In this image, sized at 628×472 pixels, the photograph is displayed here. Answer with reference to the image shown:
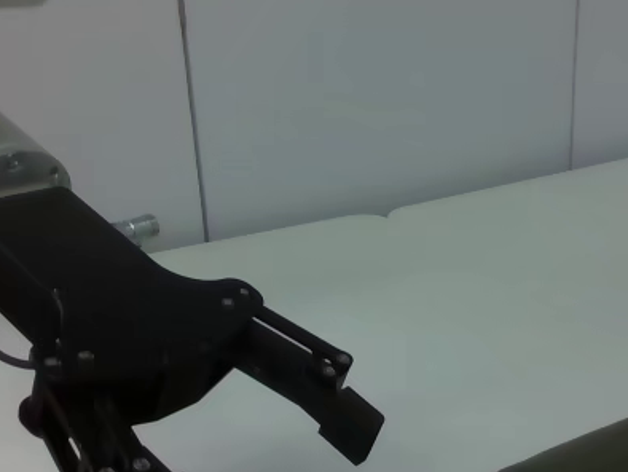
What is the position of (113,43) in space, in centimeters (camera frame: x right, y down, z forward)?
(-16.0, -15.3, 78.4)

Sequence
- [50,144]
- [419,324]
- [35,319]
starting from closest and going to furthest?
1. [35,319]
2. [419,324]
3. [50,144]

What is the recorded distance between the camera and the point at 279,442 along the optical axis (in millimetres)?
512

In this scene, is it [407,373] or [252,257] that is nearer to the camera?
[407,373]

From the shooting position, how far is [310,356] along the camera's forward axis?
1.201ft

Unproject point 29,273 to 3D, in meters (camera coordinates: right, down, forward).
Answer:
(-0.101, 0.013, 0.346)

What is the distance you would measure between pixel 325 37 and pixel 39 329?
0.555 meters

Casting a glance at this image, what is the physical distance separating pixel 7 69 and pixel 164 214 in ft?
0.573

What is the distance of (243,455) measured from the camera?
1.647ft

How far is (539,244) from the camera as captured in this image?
774 millimetres

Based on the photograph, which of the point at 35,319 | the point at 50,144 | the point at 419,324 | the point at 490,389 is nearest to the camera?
the point at 35,319

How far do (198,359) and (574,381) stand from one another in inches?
11.19

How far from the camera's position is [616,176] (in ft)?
3.072

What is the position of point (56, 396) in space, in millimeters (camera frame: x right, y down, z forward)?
(-87, 54, 327)

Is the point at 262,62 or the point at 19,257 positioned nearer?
the point at 19,257

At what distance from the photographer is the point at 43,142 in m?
0.788

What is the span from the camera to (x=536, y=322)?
63.4 centimetres

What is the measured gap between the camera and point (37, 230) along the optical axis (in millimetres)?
367

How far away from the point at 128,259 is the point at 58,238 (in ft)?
0.089

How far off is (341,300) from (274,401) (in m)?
0.153

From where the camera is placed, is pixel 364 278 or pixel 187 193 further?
pixel 187 193

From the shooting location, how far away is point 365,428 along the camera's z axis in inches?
14.43

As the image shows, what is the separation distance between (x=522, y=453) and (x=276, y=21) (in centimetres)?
46.9
